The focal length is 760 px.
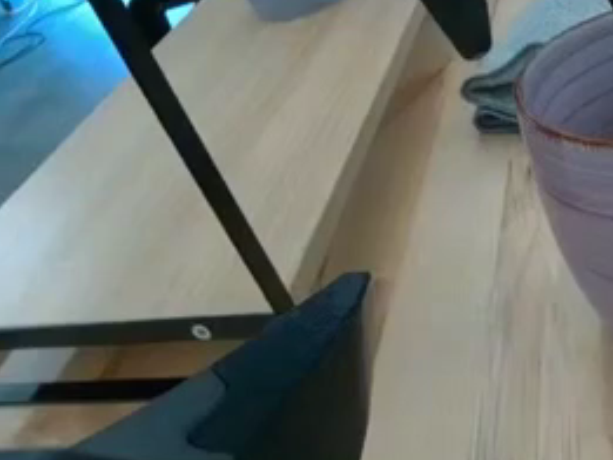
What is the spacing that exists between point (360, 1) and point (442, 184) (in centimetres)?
17.0

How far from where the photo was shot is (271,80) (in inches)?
17.18

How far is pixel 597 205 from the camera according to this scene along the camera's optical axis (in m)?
0.200

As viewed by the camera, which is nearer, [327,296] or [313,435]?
[313,435]

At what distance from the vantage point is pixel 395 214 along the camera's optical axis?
375 mm

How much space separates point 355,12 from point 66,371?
0.865 feet

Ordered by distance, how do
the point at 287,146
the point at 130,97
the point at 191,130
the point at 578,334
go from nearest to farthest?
the point at 191,130 → the point at 578,334 → the point at 287,146 → the point at 130,97

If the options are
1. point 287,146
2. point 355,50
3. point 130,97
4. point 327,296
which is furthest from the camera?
point 130,97

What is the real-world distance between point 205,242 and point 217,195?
0.085 meters

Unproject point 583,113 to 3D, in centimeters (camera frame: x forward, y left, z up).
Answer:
(24.8, -9.5, 4.0)

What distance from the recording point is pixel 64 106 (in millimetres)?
3085

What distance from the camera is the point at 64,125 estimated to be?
9.614 ft

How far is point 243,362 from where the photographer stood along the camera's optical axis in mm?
79

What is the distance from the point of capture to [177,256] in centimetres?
33.0

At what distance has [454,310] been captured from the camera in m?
0.310

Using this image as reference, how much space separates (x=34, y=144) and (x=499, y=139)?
2717 millimetres

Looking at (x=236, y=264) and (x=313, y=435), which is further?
(x=236, y=264)

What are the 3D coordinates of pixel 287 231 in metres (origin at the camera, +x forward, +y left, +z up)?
(0.315, 0.006, 0.000)

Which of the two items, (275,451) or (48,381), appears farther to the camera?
(48,381)

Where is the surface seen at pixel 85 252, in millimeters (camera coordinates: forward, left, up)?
(361, 95, -9)

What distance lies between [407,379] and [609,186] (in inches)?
5.01

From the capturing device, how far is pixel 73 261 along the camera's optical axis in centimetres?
35.9

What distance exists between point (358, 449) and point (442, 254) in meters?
0.249
